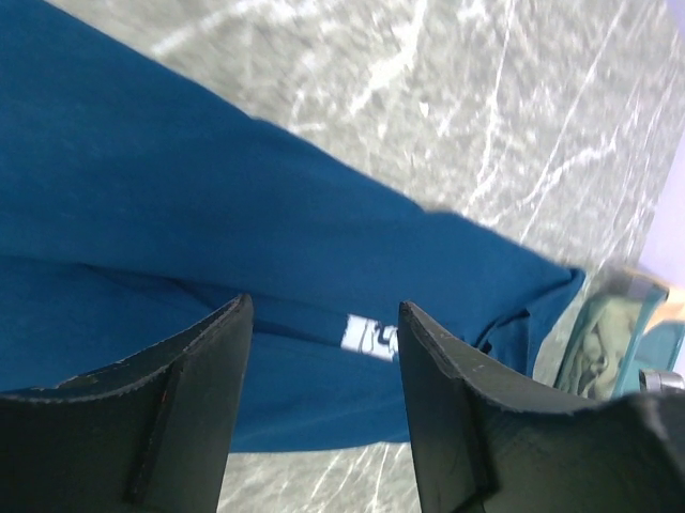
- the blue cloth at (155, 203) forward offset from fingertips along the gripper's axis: 3 inches
